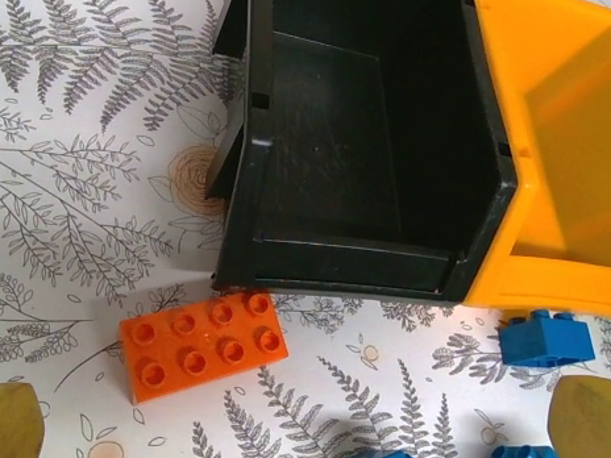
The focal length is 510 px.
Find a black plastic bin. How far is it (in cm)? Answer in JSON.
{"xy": [364, 171], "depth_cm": 29.1}
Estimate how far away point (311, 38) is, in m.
0.316
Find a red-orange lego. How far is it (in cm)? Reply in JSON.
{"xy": [185, 346], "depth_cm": 20.1}
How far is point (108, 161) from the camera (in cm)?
24.2
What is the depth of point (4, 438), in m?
0.084
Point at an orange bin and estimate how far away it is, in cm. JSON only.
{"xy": [603, 217], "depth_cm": 30.2}
